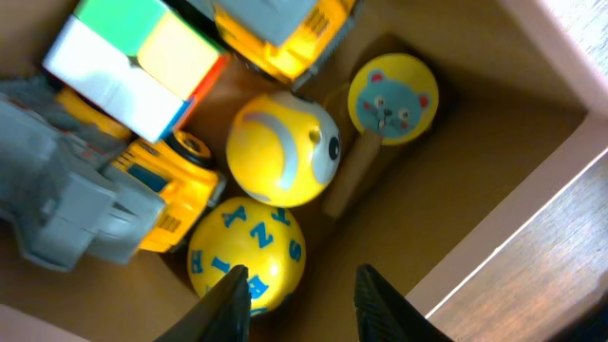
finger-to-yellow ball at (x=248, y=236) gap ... 6.2 cm
